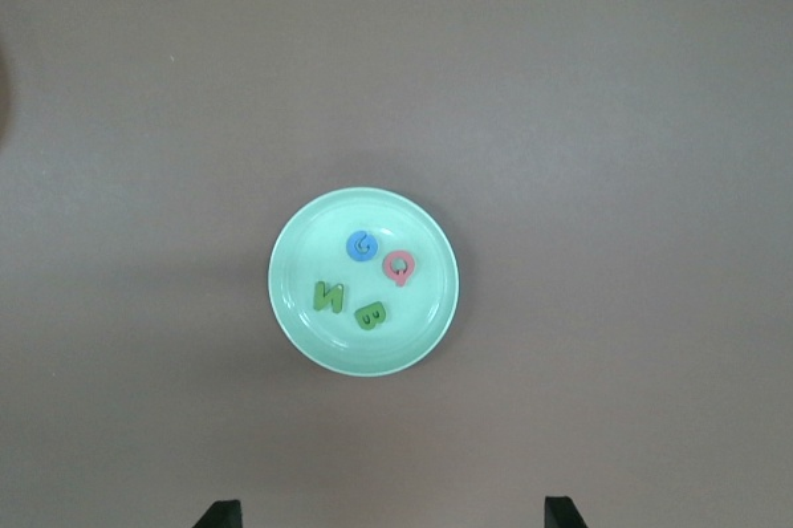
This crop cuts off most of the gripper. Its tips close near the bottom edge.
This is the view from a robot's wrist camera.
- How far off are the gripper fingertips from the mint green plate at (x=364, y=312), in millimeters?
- 404 millimeters
